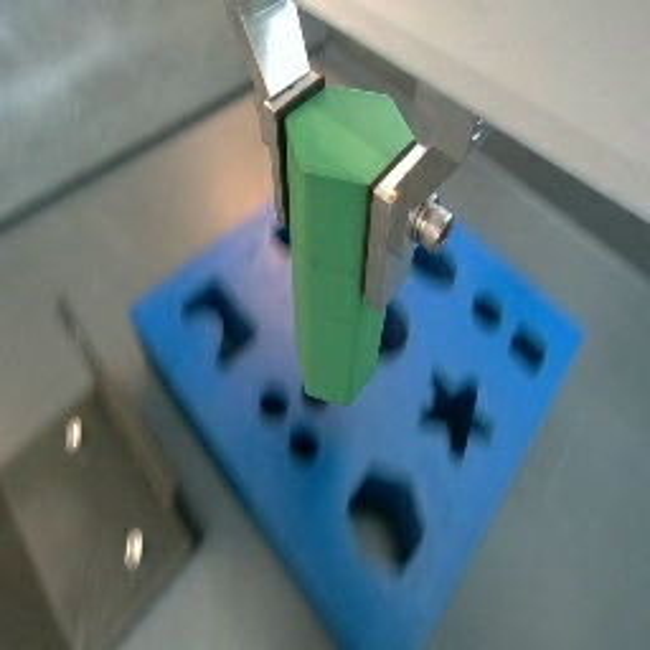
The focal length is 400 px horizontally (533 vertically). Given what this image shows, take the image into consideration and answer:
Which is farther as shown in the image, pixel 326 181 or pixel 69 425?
pixel 69 425

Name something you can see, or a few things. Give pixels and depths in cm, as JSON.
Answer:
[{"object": "blue block", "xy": [516, 397], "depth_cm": 25.7}]

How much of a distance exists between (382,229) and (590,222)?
384 millimetres

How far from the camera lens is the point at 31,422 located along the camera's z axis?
0.901 feet

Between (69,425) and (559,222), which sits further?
(559,222)

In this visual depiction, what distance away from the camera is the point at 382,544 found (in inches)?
10.04

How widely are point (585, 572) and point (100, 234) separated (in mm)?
429

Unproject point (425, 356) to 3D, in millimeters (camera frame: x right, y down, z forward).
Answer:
(72, 16, 265)

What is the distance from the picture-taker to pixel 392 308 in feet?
0.94

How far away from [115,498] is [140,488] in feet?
0.05

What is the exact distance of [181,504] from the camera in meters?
0.26

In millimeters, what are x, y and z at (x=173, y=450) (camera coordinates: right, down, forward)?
(-100, 66, 275)

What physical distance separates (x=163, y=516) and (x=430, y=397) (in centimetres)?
17.7

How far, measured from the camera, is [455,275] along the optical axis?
0.990 feet

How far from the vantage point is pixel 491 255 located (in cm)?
31.1

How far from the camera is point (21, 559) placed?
0.23m

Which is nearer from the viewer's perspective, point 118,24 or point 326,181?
point 326,181

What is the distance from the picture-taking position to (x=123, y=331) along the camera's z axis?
1.031 feet
